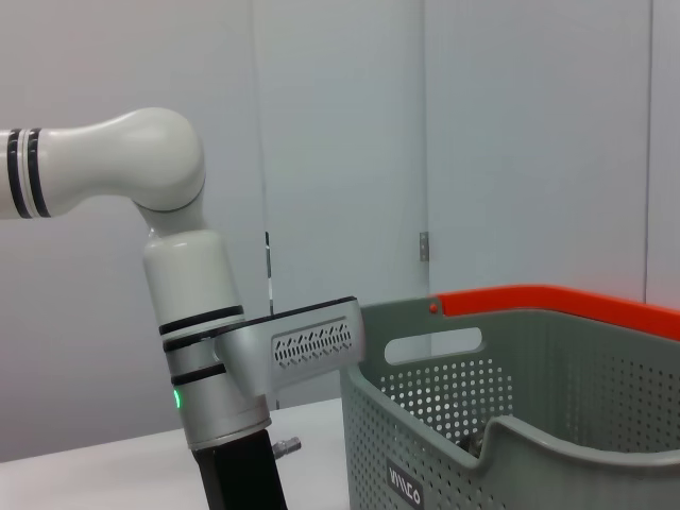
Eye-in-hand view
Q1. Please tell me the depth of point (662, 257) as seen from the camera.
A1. Approximately 57.6 cm.

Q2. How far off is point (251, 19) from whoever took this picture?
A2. The depth is 87.5 cm.

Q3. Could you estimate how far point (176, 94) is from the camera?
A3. The camera is 86.8 cm from point (176, 94).

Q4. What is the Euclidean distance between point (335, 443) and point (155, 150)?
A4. Estimated: 47.2 cm.

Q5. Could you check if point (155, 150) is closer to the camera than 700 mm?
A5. Yes.

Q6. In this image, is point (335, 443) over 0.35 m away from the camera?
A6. Yes.

